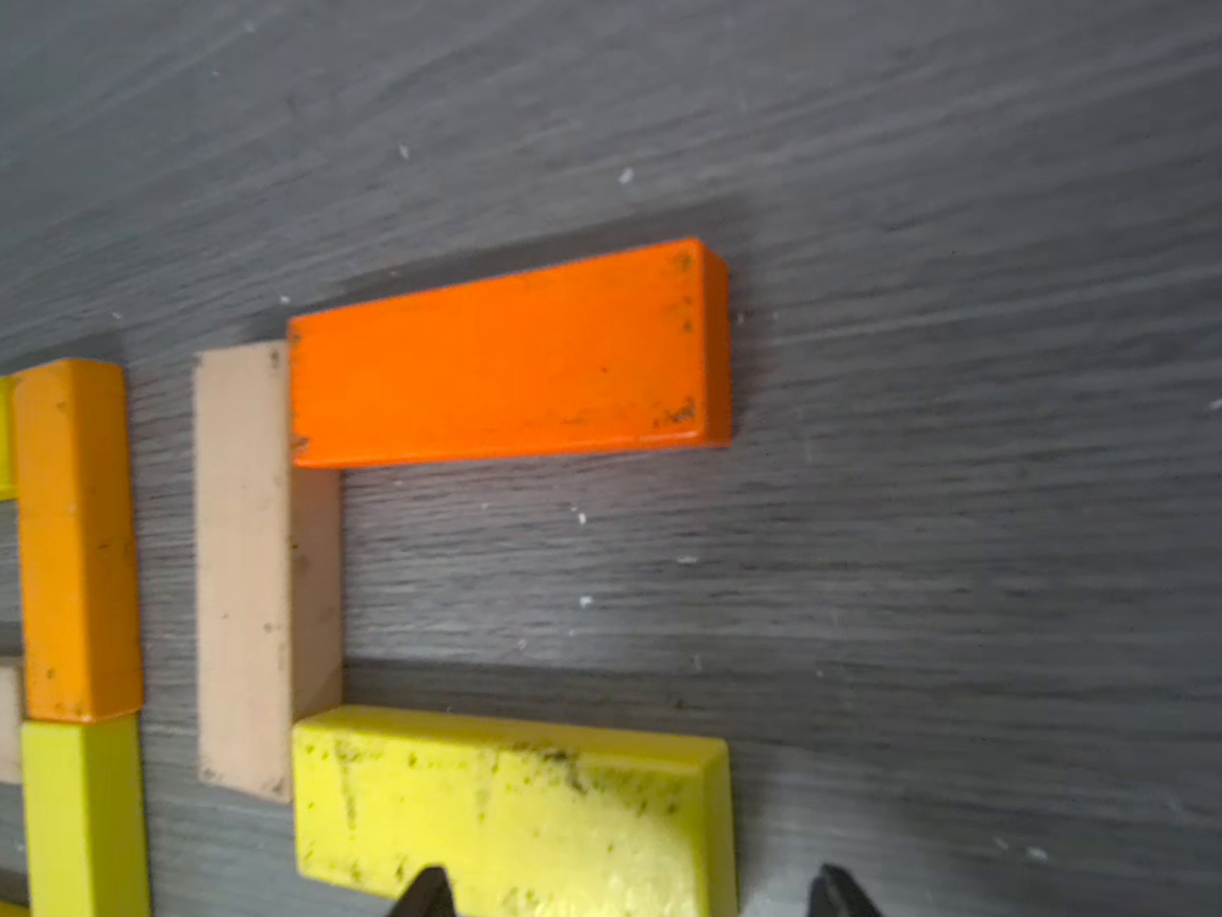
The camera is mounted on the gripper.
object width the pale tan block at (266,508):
0.033 metres
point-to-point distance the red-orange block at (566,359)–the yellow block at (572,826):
0.072 metres
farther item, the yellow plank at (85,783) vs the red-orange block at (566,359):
The yellow plank
